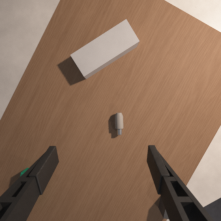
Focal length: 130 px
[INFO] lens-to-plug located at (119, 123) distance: 26.7 cm
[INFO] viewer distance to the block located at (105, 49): 25.1 cm
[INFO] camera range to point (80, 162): 28.7 cm
